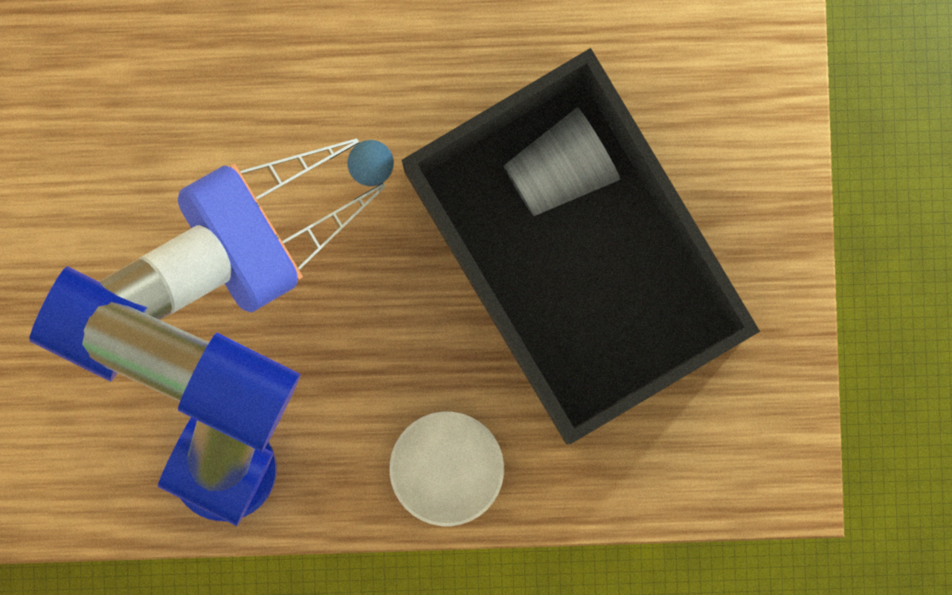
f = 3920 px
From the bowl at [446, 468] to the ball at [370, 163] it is 32 cm.
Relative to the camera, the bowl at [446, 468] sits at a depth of 371 cm.
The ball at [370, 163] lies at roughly 359 cm from the camera.
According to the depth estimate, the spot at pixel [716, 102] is 373 cm from the camera.
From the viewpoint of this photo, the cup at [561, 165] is 365 cm away.
